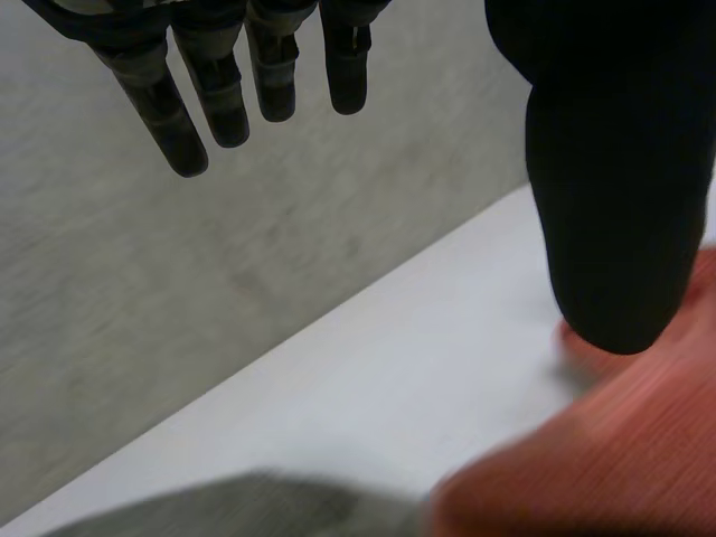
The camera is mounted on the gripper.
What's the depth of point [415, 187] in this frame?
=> 785 millimetres from the camera.
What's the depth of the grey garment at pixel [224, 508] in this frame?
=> 340 millimetres from the camera.
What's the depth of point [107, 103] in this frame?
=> 531 millimetres from the camera.
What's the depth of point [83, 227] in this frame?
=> 519 millimetres from the camera.
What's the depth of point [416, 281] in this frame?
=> 645 millimetres from the camera.
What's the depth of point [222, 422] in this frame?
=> 486 millimetres from the camera.
